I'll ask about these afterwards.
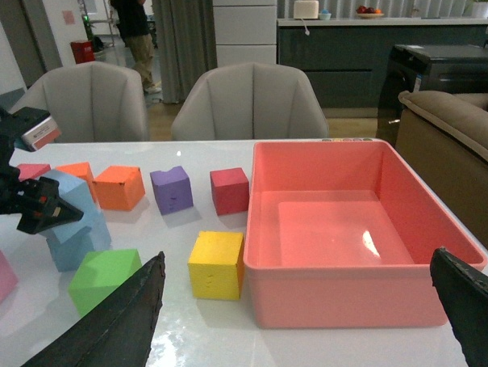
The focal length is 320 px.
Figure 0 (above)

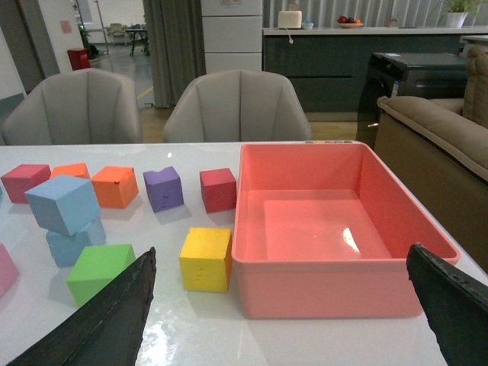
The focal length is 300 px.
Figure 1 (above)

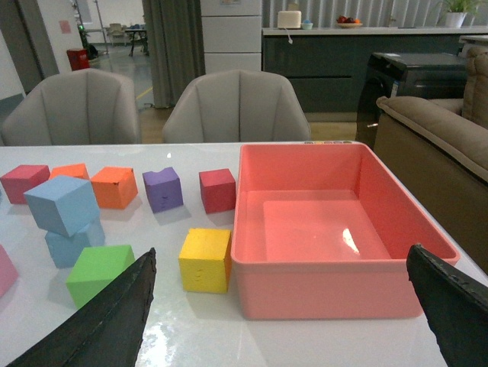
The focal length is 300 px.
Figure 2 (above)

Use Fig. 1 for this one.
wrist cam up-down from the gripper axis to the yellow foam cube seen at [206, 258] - down: 19.9 centimetres
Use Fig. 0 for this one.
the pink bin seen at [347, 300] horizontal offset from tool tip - right: 8.6 centimetres
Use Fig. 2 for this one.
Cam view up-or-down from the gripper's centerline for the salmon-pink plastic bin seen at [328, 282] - down
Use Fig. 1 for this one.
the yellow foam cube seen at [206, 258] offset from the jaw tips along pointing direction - 20.8 centimetres
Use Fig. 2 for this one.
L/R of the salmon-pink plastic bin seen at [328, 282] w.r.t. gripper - right
